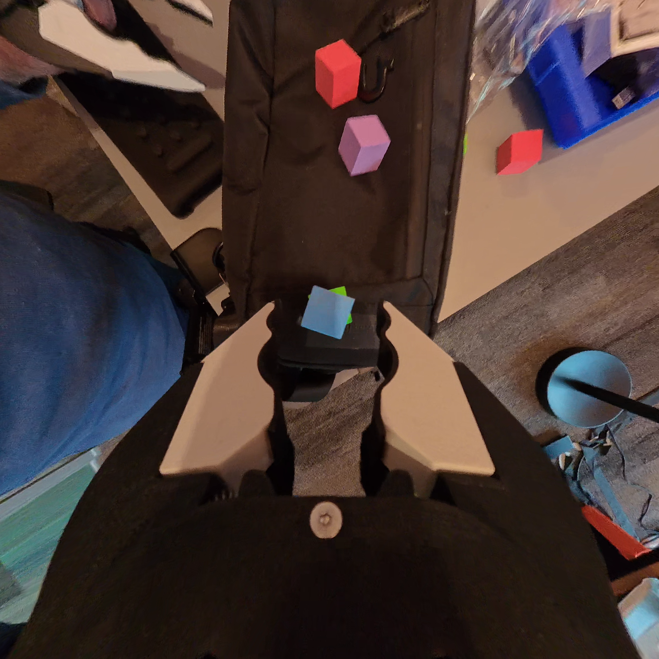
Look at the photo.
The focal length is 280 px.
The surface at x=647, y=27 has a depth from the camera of 20.3 centimeters.
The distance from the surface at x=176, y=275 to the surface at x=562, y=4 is 78.0 centimeters.
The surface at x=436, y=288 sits 23.1 centimeters from the camera.
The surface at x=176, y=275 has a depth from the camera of 72.5 centimeters.
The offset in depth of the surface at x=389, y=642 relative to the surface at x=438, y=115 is -16.8 centimeters.
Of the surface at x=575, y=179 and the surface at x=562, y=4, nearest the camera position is the surface at x=562, y=4.
